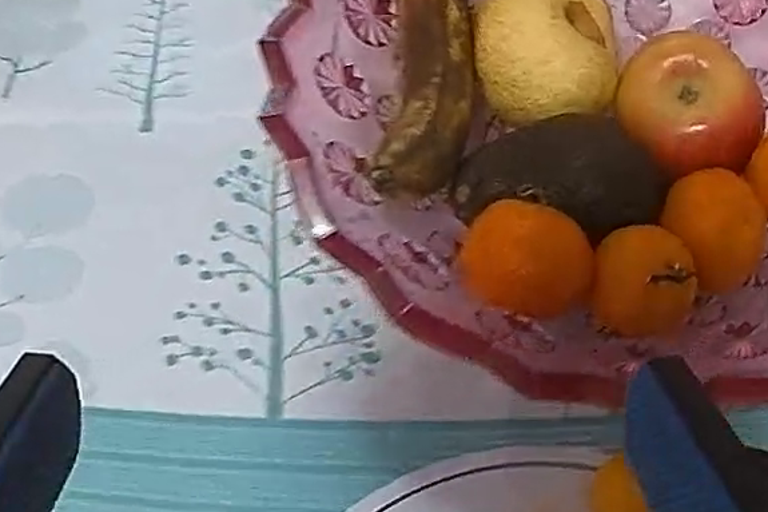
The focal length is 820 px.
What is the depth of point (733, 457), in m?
0.085
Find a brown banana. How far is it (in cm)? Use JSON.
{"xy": [434, 48], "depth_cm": 33.3}
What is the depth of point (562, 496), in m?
0.274
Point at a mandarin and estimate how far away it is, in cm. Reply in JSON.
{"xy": [617, 503], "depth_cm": 24.9}
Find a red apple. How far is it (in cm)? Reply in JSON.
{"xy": [688, 102], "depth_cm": 31.3}
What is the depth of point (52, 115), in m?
0.382
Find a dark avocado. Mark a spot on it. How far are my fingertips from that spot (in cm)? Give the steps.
Where the fingertips would meet: at (339, 365), depth ≈ 13.1 cm
Dark avocado: at (561, 175), depth ≈ 29.2 cm
Ahead = object depth − fingertip depth = 29.2 − 13.1 = 16.1 cm
Right of the fingertips ≈ 8.0 cm
Down from the fingertips ≈ -2.6 cm
Total distance = √(ahead² + right² + down²) = √(16.1² + 8.0² + (-2.6)²) = 18.2 cm
